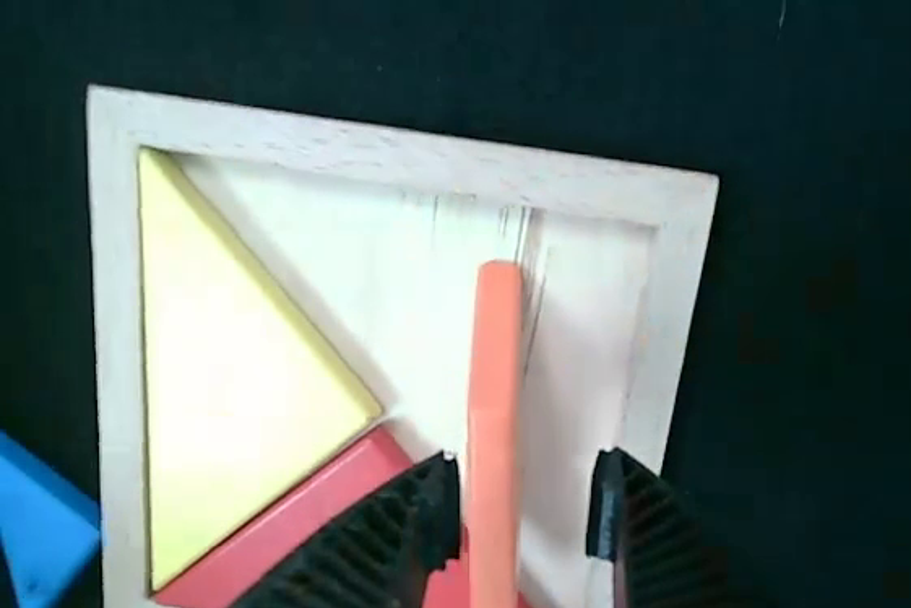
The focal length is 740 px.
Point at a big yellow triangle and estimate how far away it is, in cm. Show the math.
Position in the image: (228, 390)
Opposite edges: (143, 370), (344, 364)
Span in pixels = √((344 − 143)² + (370 − 364)²) = 201 px
Real span ≈ 4.3 cm
Distance from the camera = focal length × real span ÷ span in pixels = 740 × 4.3 ÷ 201 = 15.8 cm
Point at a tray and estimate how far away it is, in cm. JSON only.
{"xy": [406, 153], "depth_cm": 14.3}
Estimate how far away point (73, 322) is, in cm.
16.3
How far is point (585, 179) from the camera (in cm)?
14.1
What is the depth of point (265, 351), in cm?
15.6
